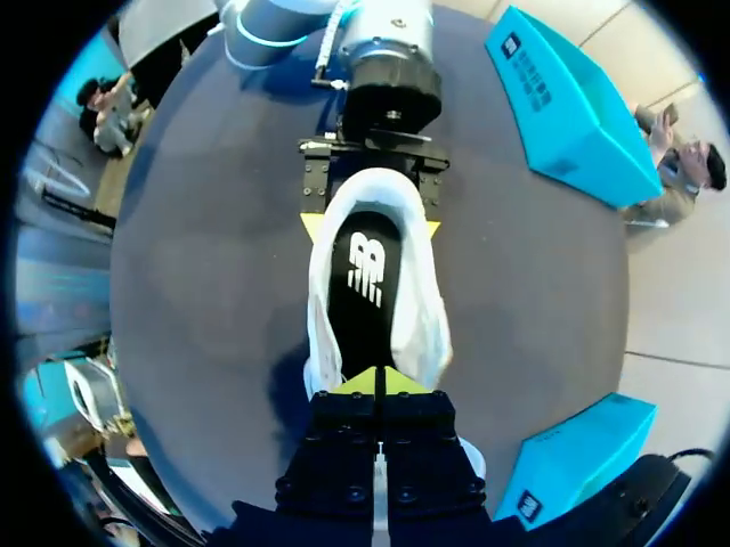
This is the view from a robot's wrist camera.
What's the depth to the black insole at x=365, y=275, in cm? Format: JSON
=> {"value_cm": 19.8}
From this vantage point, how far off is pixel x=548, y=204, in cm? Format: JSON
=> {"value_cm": 27.8}
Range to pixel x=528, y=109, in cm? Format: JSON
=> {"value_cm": 24.4}
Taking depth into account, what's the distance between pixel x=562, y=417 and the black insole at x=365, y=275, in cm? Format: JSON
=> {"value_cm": 40.6}
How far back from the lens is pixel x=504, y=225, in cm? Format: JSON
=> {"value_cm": 26.4}
